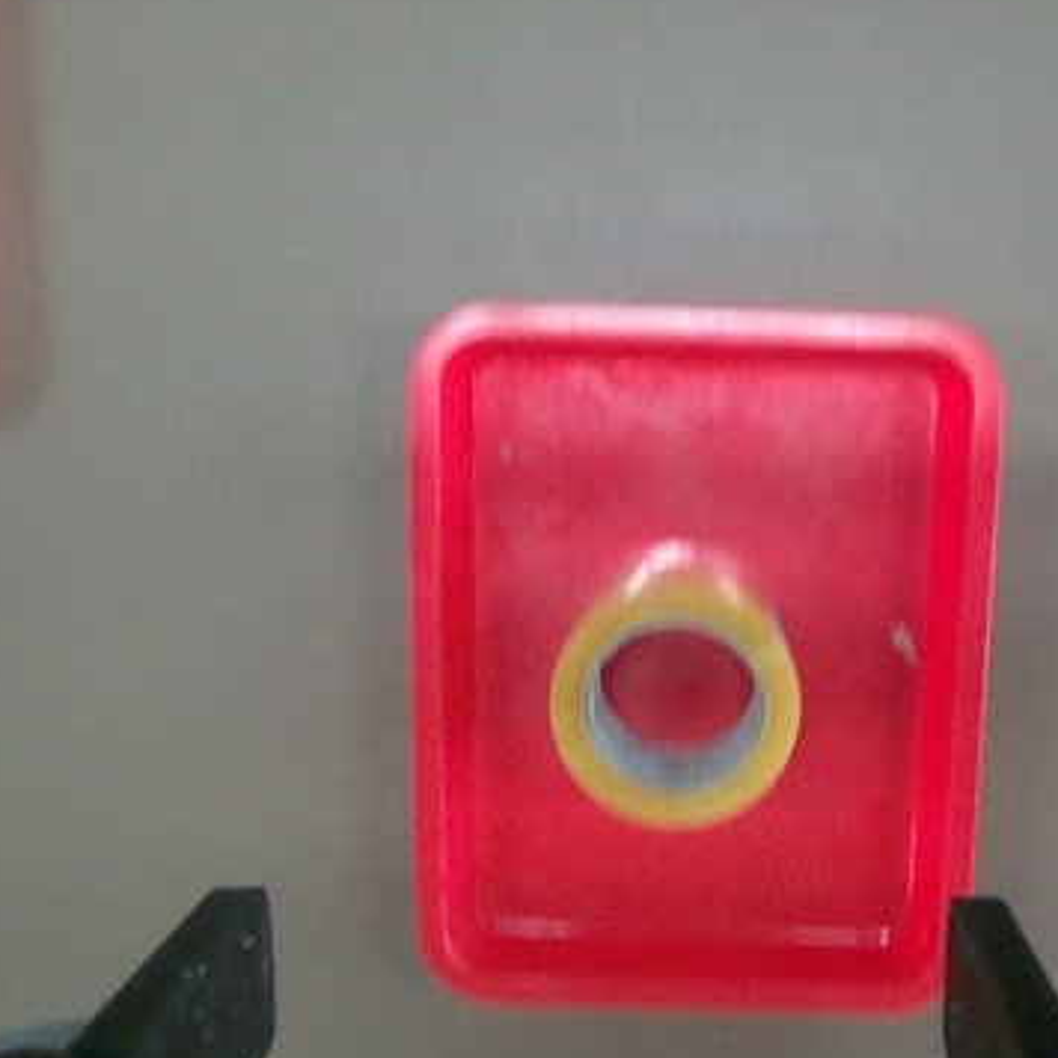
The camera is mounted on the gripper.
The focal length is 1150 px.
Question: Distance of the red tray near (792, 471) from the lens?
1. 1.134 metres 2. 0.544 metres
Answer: 2

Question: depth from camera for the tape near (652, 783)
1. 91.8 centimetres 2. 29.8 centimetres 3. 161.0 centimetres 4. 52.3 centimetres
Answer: 4

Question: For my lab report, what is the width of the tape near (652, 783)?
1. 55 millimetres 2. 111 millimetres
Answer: 2

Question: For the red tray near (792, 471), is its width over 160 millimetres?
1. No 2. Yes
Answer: 2

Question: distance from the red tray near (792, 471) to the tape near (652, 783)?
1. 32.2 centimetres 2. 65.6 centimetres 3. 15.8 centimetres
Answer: 3

